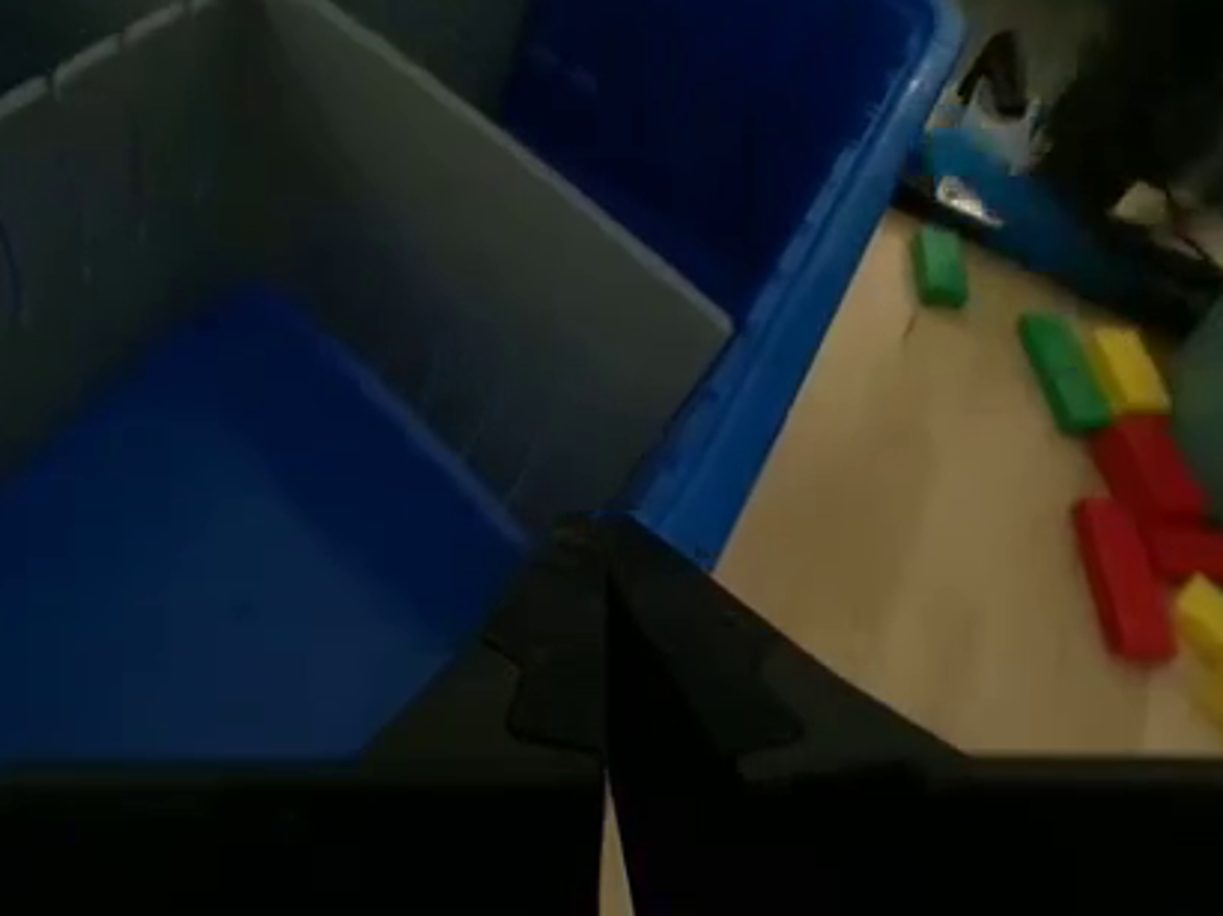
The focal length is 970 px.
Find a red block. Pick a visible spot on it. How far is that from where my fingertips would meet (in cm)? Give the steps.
Where the fingertips would meet: pixel (600, 557), depth ≈ 11.0 cm
Red block: pixel (1132, 604), depth ≈ 49.7 cm
Ahead = object depth − fingertip depth = 49.7 − 11.0 = 38.7 cm
Right of the fingertips ≈ 31.3 cm
Down from the fingertips ≈ 9.3 cm
Distance = √(ahead² + right² + down²) = √(38.7² + 31.3² + 9.3²) = 50.6 cm
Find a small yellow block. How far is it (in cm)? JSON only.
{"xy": [1117, 350], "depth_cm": 60.4}
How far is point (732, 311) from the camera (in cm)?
59.3
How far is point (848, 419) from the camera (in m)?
0.570
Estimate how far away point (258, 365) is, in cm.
49.6
